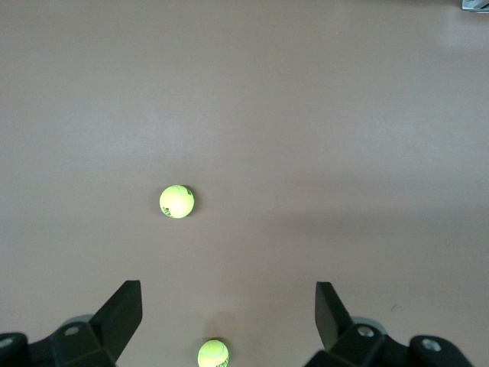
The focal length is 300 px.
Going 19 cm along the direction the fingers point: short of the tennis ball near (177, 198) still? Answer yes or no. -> Yes
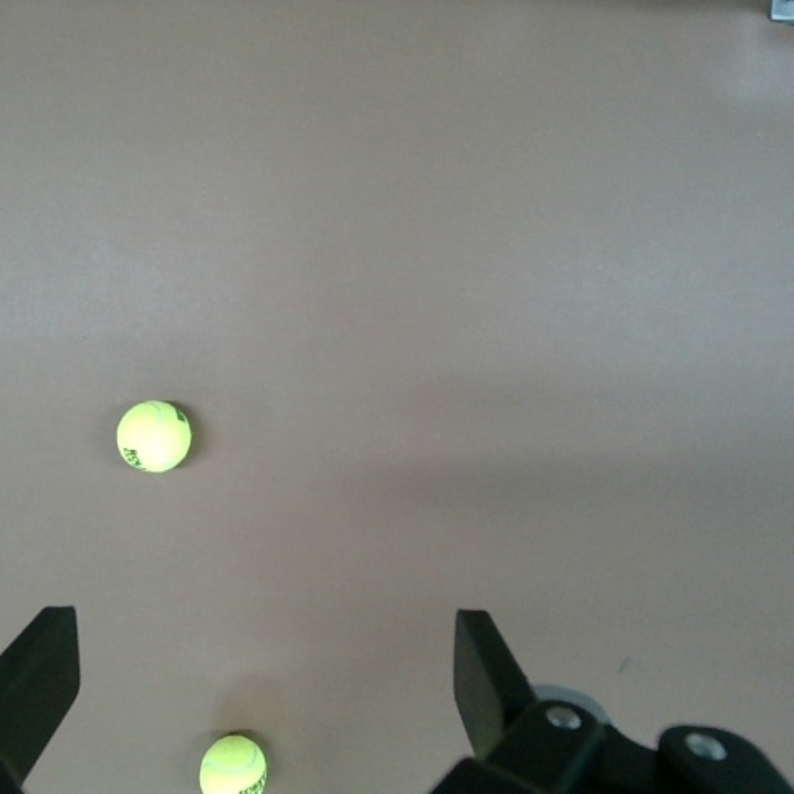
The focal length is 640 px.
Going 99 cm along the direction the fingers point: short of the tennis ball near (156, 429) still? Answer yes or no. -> No
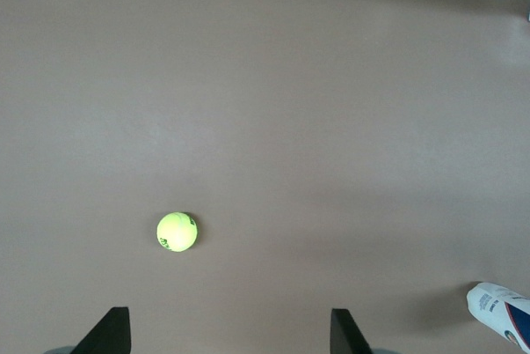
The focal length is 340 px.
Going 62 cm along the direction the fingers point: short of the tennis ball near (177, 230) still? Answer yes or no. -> No
